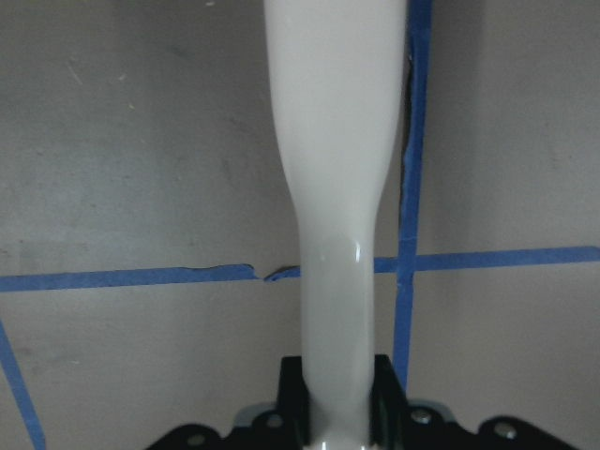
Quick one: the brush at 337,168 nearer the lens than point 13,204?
Yes.
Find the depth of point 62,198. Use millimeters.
Approximately 222 mm.
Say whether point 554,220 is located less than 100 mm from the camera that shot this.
No.
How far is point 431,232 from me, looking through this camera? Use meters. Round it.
Looks like 0.23 m.
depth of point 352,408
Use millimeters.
It's about 138 mm away.
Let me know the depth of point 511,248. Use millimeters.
I'd say 237 mm.
